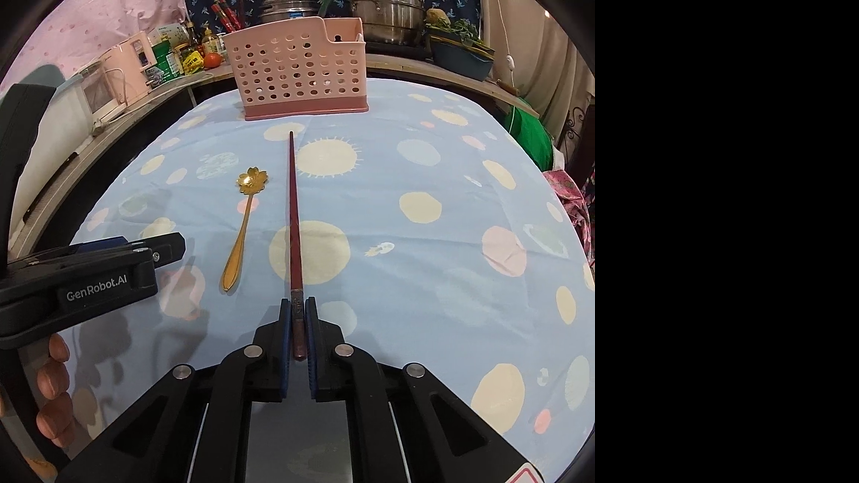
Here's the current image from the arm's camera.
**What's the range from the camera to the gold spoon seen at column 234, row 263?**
Approximately 15.0 cm

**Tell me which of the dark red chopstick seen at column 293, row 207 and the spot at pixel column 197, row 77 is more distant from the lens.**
The spot at pixel column 197, row 77

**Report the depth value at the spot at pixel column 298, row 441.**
Approximately 8.5 cm

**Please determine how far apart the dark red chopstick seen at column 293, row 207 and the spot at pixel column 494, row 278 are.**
Approximately 15.6 cm

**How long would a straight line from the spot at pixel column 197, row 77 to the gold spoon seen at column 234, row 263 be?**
Approximately 64.7 cm

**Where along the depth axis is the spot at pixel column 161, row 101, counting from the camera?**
Approximately 38.9 cm

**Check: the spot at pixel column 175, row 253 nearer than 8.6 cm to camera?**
No

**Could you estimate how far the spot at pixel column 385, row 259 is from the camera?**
Approximately 13.8 cm

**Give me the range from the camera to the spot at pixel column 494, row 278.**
Approximately 11.3 cm

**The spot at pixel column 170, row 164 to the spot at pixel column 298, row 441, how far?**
Approximately 32.6 cm

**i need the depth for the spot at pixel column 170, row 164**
Approximately 26.2 cm

